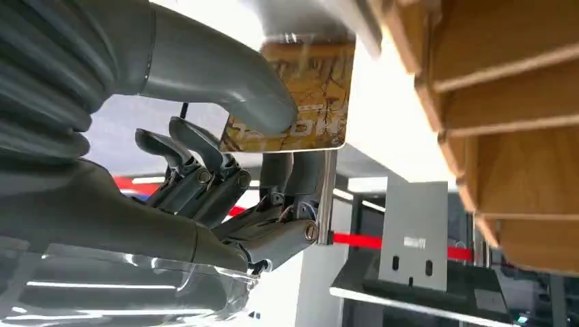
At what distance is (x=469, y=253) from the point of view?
123.2cm

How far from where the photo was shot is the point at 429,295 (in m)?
0.903

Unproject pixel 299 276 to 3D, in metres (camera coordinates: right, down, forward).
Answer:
(0.095, 1.123, 2.988)

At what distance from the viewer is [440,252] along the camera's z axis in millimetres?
951

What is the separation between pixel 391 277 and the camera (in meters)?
0.963

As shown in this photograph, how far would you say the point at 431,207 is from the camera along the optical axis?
1.016 meters

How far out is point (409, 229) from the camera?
1.014 m

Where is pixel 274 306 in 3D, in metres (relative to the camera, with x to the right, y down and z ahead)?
(-0.161, 1.432, 2.990)

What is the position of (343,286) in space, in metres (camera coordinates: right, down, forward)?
(0.179, 0.409, 0.996)

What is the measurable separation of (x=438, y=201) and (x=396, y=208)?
0.141m

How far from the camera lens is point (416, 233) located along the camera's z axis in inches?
39.33

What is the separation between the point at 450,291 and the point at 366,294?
253mm

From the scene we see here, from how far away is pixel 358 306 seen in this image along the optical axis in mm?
3570

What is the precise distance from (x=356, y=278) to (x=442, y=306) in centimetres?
27.2

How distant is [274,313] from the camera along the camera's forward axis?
9.701 ft
